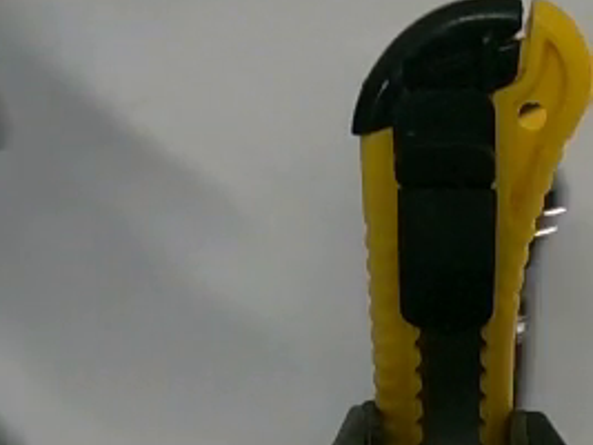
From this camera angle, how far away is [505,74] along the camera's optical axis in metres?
0.133

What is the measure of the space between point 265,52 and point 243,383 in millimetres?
132

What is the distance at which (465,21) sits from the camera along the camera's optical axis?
132 mm

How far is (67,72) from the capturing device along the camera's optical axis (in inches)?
15.95

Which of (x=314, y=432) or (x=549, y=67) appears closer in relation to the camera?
(x=549, y=67)

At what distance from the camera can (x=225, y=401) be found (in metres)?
0.347

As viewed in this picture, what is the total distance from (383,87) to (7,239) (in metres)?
0.303

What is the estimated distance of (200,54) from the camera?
377 millimetres

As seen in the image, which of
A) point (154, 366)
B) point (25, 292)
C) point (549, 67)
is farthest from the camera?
point (25, 292)

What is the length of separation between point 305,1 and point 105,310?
0.150 metres

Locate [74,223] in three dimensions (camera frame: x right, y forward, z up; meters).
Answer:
(-0.091, 0.391, -0.001)

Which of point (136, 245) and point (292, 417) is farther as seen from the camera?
point (136, 245)

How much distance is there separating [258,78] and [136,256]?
0.289 feet

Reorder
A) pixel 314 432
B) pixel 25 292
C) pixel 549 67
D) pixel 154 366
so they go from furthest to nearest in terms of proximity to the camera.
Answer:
pixel 25 292
pixel 154 366
pixel 314 432
pixel 549 67

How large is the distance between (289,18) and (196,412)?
0.160 meters

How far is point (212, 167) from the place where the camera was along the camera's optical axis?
1.202 feet

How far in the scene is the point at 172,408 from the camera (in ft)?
1.172

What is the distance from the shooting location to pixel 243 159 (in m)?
0.361

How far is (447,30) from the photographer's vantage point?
0.132 m

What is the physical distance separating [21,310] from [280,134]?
0.453 feet

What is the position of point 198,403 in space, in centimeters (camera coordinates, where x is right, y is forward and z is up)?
(-3.8, 35.3, -7.2)

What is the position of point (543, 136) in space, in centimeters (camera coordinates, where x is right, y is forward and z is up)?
(3.8, 13.4, 1.3)
